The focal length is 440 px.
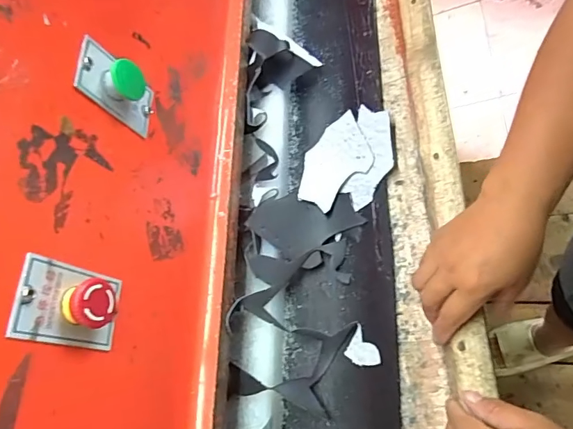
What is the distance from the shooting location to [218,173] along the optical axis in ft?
1.821

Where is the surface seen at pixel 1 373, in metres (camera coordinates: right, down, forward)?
(-0.188, 0.105, 0.288)

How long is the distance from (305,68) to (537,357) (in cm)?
97.3

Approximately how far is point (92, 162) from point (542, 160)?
0.381 meters

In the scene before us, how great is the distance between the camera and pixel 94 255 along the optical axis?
37.6cm

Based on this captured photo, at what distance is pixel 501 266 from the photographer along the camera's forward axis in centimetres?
36.0

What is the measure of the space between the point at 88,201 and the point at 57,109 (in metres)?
0.080

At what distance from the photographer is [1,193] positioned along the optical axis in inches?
12.02

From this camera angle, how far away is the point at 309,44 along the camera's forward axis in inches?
27.59

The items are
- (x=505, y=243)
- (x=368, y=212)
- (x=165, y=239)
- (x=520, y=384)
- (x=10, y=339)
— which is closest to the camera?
(x=10, y=339)

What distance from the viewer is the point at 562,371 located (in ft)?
3.599

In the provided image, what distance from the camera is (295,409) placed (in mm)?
492

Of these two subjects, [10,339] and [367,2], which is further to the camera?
[367,2]

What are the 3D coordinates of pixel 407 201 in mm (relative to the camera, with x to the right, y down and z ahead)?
(143, -15, 513)

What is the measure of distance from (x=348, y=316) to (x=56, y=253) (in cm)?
31.1

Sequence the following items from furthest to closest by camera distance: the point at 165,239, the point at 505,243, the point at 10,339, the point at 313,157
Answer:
the point at 313,157 > the point at 165,239 > the point at 505,243 > the point at 10,339

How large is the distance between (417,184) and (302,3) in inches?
16.65

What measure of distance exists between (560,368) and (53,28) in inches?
50.17

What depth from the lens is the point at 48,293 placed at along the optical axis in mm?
325

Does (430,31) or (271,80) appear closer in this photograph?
(430,31)

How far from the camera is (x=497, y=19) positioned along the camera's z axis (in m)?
1.685

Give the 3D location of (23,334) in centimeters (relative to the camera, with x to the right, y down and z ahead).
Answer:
(-18.3, 8.4, 30.3)

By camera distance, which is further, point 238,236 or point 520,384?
point 520,384
